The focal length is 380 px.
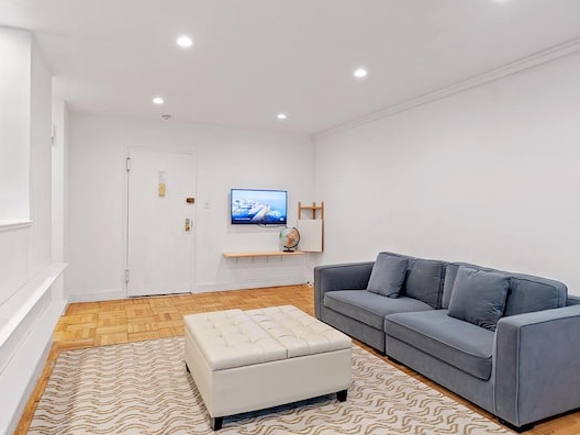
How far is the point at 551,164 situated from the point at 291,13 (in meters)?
2.30

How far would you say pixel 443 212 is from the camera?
397cm

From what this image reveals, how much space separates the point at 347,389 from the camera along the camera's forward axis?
2489 mm

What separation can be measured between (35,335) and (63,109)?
113 inches

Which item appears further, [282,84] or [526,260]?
[282,84]

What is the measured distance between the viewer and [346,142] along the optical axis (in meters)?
5.56

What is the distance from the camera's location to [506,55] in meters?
3.09

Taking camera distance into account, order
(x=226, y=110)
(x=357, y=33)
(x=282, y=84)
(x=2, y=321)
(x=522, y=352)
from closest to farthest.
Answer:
1. (x=2, y=321)
2. (x=522, y=352)
3. (x=357, y=33)
4. (x=282, y=84)
5. (x=226, y=110)

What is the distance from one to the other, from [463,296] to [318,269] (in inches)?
61.8

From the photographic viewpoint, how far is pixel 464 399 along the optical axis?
2.57 meters

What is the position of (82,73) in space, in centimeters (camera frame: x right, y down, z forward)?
(-194, -135, 352)

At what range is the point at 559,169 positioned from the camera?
296 centimetres

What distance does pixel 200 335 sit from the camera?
2477mm

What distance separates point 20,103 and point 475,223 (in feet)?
12.8

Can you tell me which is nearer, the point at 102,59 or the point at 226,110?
the point at 102,59

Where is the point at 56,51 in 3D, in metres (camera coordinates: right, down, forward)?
(-1.88, -1.34, 3.03)

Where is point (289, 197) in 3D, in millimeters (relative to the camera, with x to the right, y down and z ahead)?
(-11, -336, 6276)

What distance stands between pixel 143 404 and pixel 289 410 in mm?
944

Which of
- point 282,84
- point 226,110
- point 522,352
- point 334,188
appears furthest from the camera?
point 334,188

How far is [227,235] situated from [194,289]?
0.94m

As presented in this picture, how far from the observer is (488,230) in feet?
11.5

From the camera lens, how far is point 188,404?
2418 mm
